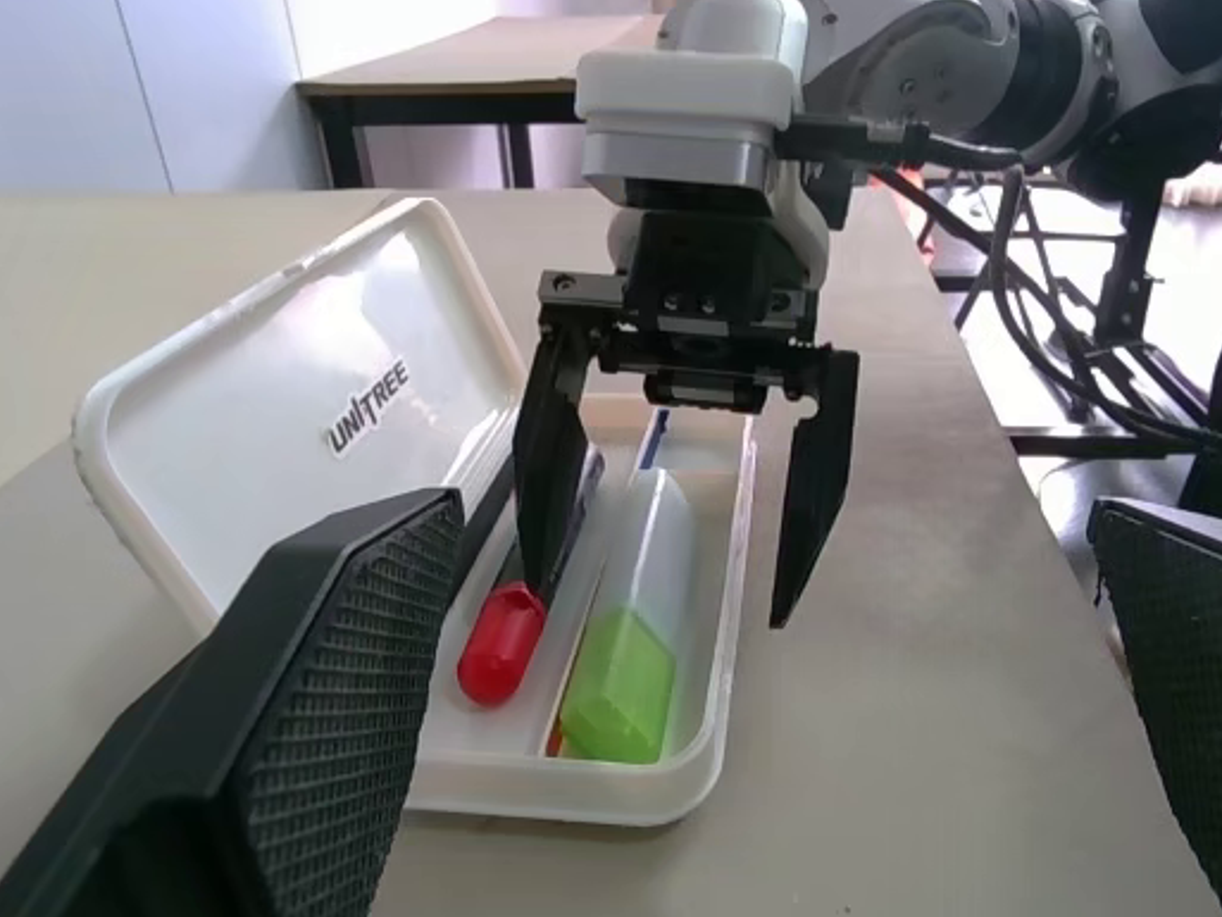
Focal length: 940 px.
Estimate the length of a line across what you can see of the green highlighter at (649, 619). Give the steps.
Real span ≈ 2.5 cm
Edges: (594, 607), (687, 628)
Span in the image = sqrt((687 - 594)^2 + (628 - 607)^2) = 95 px
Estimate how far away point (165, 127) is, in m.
0.929
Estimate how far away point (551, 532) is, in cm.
26.9
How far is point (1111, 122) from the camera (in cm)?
35.0
